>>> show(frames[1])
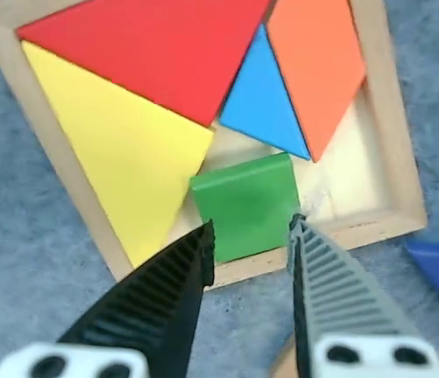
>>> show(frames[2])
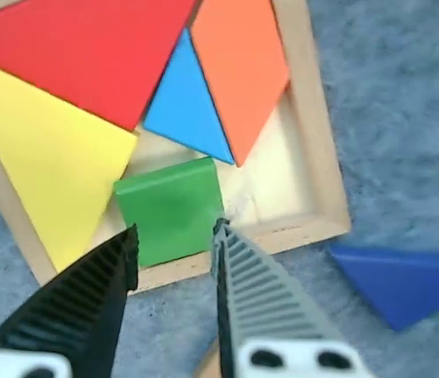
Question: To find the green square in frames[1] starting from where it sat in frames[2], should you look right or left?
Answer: Right.

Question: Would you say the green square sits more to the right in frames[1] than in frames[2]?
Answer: Yes.

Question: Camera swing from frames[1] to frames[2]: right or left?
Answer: Right.

